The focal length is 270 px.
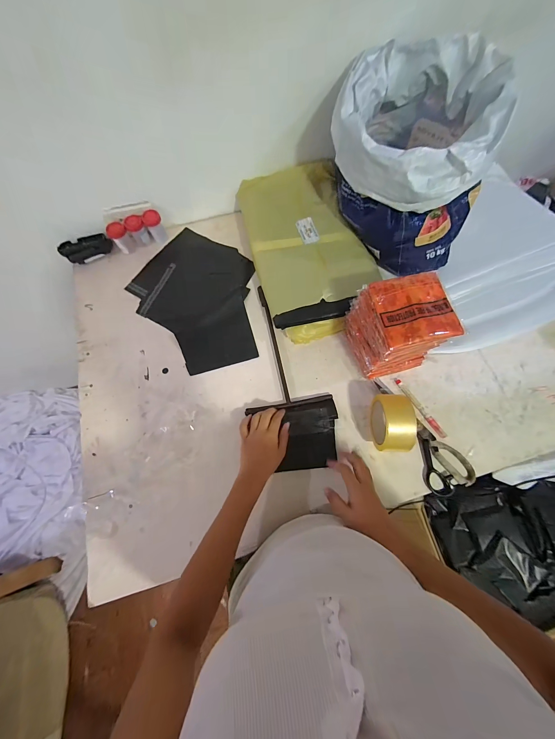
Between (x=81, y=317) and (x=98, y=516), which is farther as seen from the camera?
(x=81, y=317)

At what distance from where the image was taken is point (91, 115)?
543 millimetres

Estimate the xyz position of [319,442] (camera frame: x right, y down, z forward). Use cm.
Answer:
(8.3, 14.1, 52.6)

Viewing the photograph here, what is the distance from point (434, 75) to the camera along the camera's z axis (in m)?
0.509

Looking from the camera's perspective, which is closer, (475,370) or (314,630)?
(314,630)

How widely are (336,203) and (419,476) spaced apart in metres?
0.647

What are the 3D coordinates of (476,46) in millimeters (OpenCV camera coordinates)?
(340, -554, 463)

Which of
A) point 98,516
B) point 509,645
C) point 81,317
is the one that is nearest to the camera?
point 509,645

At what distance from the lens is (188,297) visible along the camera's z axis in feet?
2.298

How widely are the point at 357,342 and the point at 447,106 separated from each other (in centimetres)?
49.7

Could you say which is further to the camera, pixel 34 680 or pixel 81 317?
pixel 34 680

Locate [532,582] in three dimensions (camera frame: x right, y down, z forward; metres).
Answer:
(0.683, 0.571, 0.723)

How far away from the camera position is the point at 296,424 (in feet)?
1.743

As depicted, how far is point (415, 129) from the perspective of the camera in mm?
632

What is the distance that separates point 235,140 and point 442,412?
2.552ft

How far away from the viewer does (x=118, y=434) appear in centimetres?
54.9

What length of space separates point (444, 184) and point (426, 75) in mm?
268

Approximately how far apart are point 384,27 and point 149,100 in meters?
0.469

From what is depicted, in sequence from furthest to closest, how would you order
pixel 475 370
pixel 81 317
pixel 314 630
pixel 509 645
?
1. pixel 81 317
2. pixel 475 370
3. pixel 509 645
4. pixel 314 630

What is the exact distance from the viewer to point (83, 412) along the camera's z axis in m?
0.570

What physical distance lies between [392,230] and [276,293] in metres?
0.268

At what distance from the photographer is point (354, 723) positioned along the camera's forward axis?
0.515 feet

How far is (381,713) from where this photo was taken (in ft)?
0.524
